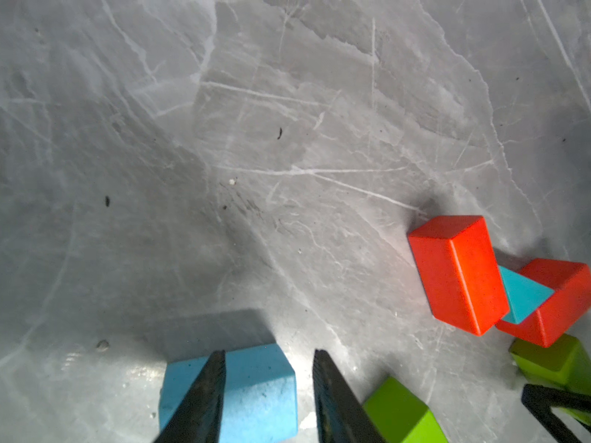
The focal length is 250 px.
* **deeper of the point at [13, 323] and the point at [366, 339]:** The point at [366, 339].
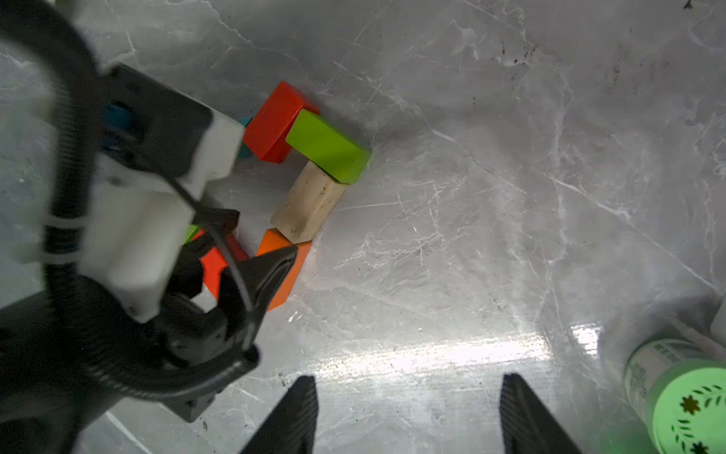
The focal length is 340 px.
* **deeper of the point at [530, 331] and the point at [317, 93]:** The point at [317, 93].
